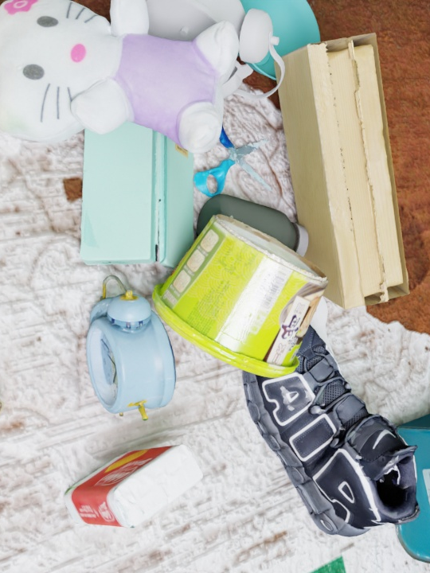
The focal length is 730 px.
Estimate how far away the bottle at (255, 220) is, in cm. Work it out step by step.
Edges: (199, 213), (308, 237)
Real size across the line of sight: about 11.3 cm
Size in the image = sqrt((308 - 199)^2 + (237 - 213)^2) = 112 px
Distance from the camera = focal length * real size / size in the image = 730 * 11.3 / 112 = 73.7 cm
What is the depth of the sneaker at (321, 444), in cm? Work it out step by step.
Edges: (302, 341), (416, 516)
Real size across the line of sight: about 20.3 cm
Size in the image = sqrt((416 - 302)^2 + (516 - 341)^2) = 209 px
Distance from the camera = focal length * real size / size in the image = 730 * 20.3 / 209 = 70.9 cm
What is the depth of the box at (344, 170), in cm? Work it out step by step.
Edges: (323, 41), (358, 306)
Real size across the line of sight: about 26.8 cm
Size in the image = sqrt((358 - 323)^2 + (306 - 41)^2) = 267 px
Distance from the camera = focal length * real size / size in the image = 730 * 26.8 / 267 = 73.3 cm
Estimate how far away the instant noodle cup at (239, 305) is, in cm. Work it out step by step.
Edges: (155, 286), (295, 368)
Real size across the line of sight: about 14.5 cm
Size in the image = sqrt((295 - 155)^2 + (368 - 286)^2) = 162 px
Distance from the camera = focal length * real size / size in the image = 730 * 14.5 / 162 = 65.3 cm
